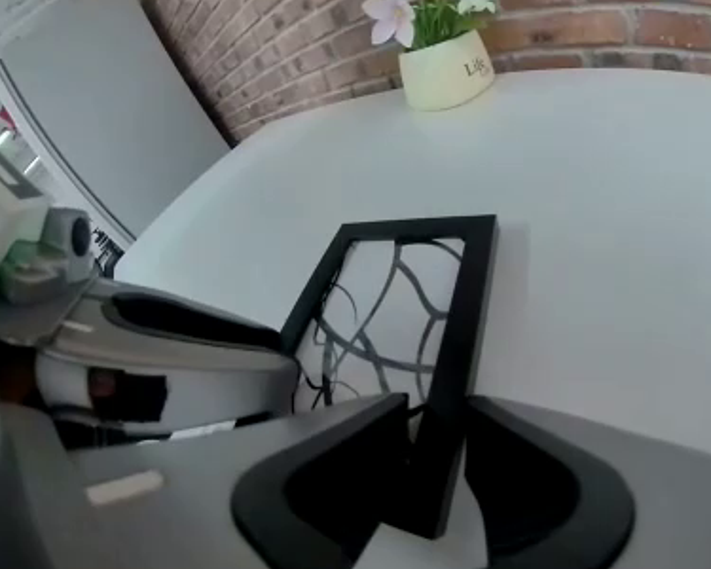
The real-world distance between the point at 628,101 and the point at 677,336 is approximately 24.9 cm.
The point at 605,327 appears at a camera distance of 8.9 cm.
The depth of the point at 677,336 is 6.7 cm.
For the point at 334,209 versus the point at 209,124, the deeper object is the point at 209,124.
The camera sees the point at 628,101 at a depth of 15.4 cm.
